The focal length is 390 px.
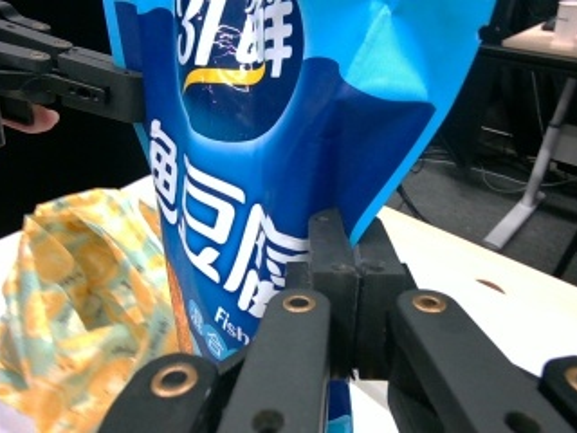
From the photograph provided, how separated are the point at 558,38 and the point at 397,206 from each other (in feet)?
2.803

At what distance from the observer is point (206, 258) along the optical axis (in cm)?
16.2

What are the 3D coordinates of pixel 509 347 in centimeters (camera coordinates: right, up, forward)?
(22.3, -13.2, 38.3)

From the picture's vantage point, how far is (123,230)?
423 millimetres

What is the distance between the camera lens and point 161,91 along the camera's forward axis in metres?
0.161

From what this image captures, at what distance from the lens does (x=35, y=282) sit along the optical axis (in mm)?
354

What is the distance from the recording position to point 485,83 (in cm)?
156.2

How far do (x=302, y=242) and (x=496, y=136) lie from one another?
208.2 centimetres

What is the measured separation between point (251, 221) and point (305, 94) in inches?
1.94

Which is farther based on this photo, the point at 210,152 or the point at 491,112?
the point at 491,112

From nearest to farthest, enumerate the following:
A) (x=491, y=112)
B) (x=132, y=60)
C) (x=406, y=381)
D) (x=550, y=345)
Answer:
(x=406, y=381)
(x=132, y=60)
(x=550, y=345)
(x=491, y=112)

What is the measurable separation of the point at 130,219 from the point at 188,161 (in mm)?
308

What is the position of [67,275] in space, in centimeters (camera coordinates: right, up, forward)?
(-23.8, -6.3, 43.4)

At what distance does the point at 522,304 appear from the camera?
42.7cm

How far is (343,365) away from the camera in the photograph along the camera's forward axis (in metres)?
0.080

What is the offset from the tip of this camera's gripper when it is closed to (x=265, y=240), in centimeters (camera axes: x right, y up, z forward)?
(-2.1, -0.1, 1.2)

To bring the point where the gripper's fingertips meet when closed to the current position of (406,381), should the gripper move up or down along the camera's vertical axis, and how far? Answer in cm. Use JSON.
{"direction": "down", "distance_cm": 2.4}

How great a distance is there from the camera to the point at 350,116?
0.089 metres

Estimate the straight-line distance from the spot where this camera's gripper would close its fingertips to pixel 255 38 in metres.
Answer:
0.069

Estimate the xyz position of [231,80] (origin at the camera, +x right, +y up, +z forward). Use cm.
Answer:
(-1.9, 4.6, 13.4)

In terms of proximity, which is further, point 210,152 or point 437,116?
point 210,152

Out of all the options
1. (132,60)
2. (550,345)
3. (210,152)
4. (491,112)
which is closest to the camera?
(210,152)

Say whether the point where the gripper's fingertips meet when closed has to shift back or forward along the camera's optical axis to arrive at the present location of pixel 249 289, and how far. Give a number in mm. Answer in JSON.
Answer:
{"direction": "forward", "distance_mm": 30}

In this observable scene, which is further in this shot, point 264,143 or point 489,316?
point 489,316

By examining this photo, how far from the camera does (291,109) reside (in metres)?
0.097

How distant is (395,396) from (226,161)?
8.8 centimetres

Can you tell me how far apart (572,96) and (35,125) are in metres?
1.656
